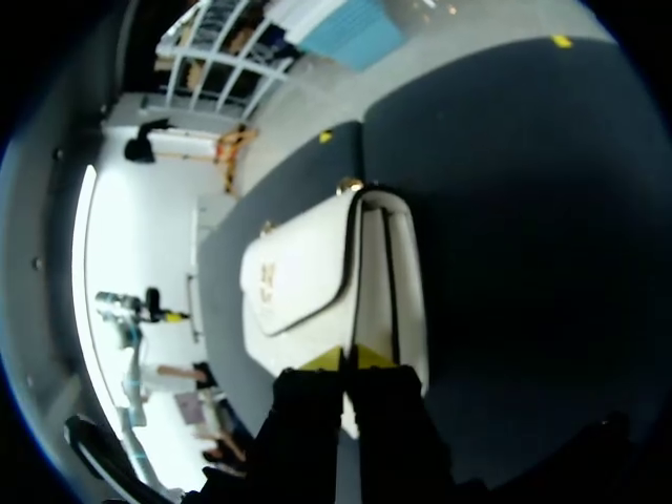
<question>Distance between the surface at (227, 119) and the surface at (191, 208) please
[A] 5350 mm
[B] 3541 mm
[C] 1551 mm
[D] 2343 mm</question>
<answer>[C]</answer>
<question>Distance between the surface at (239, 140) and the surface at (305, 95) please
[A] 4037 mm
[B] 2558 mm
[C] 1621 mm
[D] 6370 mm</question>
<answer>[C]</answer>
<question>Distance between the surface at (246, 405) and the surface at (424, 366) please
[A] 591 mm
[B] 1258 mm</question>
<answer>[A]</answer>
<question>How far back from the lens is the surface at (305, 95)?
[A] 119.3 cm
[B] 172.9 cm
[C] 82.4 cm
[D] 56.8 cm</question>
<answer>[B]</answer>
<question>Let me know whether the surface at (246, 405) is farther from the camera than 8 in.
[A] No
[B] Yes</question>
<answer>[B]</answer>
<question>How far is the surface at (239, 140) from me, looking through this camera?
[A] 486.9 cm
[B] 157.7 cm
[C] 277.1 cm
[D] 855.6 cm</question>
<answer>[C]</answer>
